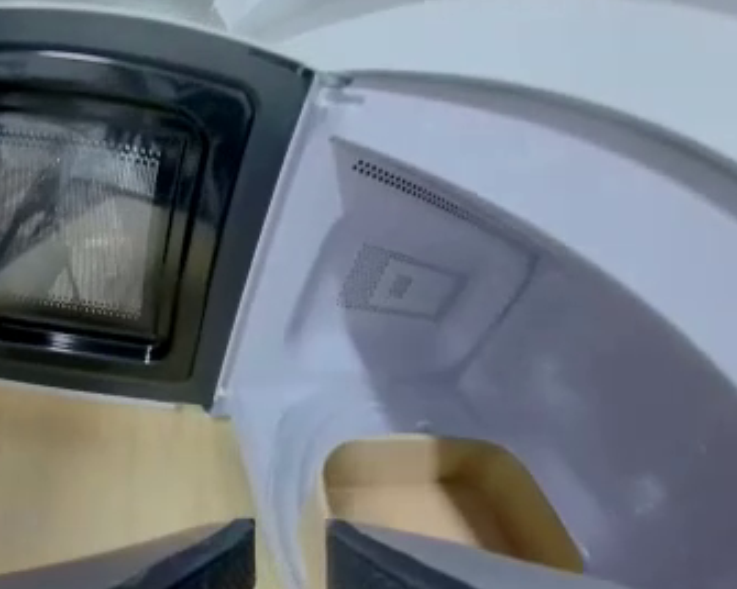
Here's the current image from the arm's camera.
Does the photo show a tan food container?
yes
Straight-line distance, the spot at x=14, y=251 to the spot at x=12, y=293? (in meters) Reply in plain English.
They're about 0.032 m apart.
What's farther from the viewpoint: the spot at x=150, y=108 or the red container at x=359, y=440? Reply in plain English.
I don't see a red container.
